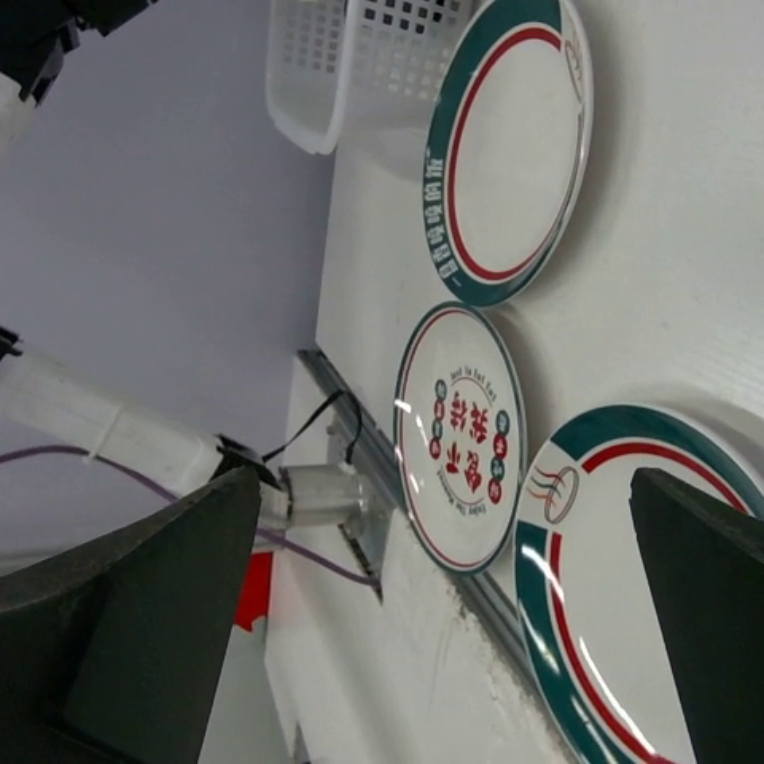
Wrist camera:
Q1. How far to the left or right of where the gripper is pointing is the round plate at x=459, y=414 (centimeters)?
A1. Right 1.1 cm.

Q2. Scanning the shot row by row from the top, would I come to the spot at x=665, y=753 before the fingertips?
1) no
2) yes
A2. 1) no

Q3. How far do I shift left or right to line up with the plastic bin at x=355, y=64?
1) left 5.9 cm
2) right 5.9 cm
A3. 1) left 5.9 cm

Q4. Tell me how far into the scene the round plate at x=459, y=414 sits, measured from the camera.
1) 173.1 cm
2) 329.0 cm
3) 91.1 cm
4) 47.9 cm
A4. 4) 47.9 cm

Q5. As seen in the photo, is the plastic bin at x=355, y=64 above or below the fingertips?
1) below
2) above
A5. 2) above

